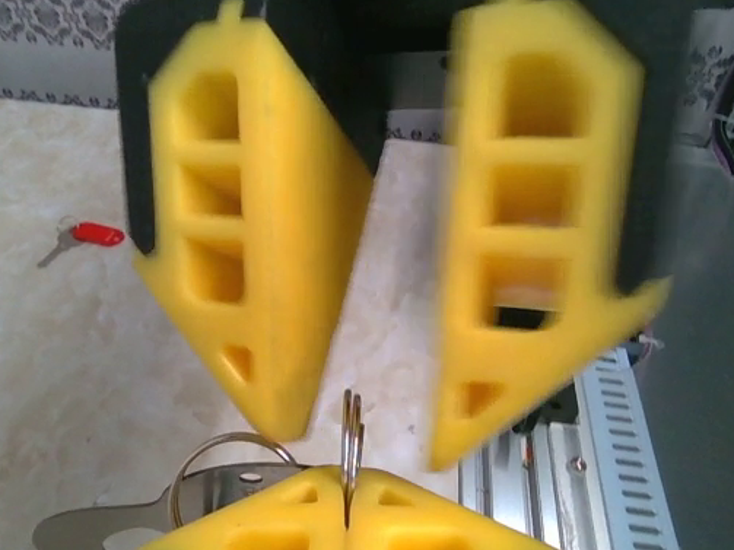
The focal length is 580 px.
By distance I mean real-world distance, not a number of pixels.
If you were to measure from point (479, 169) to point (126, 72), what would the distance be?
0.183 ft

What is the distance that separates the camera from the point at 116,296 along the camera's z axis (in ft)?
1.48

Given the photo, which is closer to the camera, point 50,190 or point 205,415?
point 205,415

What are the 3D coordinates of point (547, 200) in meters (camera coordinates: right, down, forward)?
(0.024, -0.010, 0.078)

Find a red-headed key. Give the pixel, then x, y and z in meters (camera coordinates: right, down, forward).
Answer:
(92, 237), at (-0.241, -0.033, 0.494)

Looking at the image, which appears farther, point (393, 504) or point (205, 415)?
point (205, 415)

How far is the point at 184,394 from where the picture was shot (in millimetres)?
391

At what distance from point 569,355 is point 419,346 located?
14.39 inches

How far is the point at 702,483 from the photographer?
0.37 metres

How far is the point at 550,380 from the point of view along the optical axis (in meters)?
0.07

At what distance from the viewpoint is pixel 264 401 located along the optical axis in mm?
88

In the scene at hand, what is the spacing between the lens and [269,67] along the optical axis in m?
0.08

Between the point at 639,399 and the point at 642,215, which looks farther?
the point at 639,399

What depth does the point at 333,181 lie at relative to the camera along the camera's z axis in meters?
0.11

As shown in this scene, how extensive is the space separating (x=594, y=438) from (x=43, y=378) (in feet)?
1.26

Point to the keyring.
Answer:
(350, 438)

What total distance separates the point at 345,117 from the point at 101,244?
445 mm

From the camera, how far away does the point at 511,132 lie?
8.1cm

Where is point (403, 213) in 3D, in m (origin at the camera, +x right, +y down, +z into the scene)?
(0.034, -0.058, 0.548)
